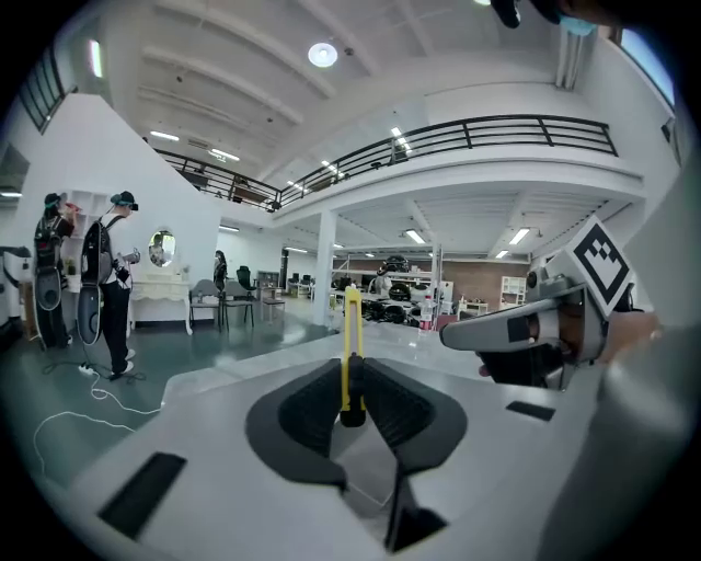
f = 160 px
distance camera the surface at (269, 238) 17.1 ft
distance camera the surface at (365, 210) 12.0 ft
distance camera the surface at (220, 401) 0.8 ft
